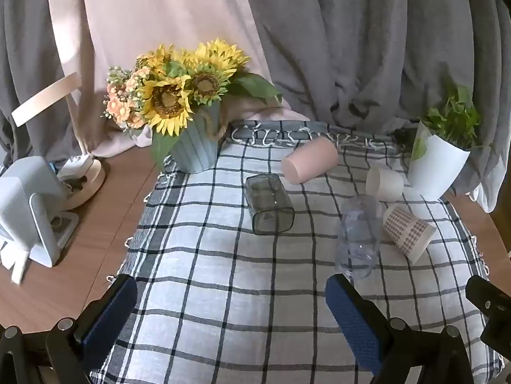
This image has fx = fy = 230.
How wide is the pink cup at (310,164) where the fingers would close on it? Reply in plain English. Just about 2.8 inches.
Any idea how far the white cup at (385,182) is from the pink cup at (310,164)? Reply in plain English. Looks like 5.9 inches.
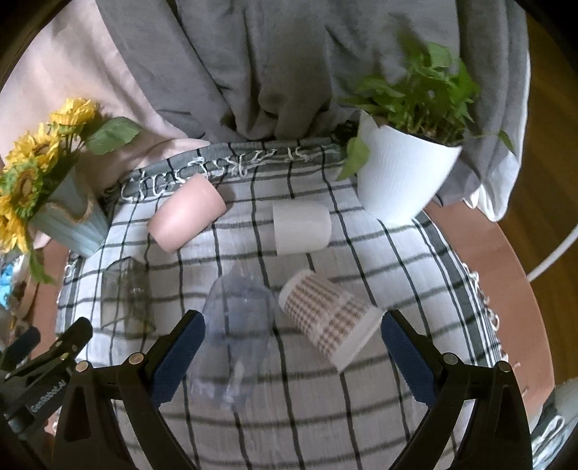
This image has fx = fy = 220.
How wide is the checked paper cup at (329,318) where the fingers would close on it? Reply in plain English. Just about 2.3 inches.
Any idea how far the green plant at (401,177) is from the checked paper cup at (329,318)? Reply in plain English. Looks like 7.2 inches.
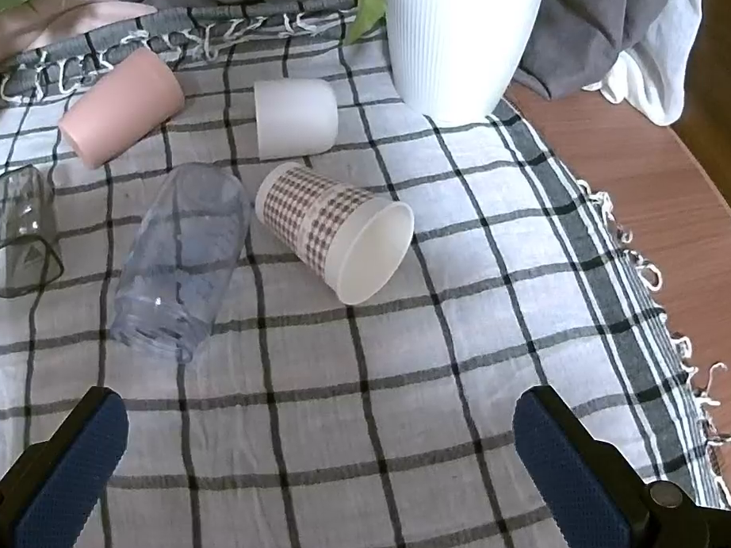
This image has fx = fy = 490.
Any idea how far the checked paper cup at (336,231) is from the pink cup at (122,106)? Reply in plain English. Looks like 9.4 inches.
